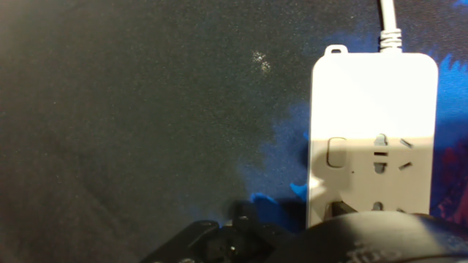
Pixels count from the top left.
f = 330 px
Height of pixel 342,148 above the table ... 40 mm.
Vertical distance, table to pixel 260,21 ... 0 mm.
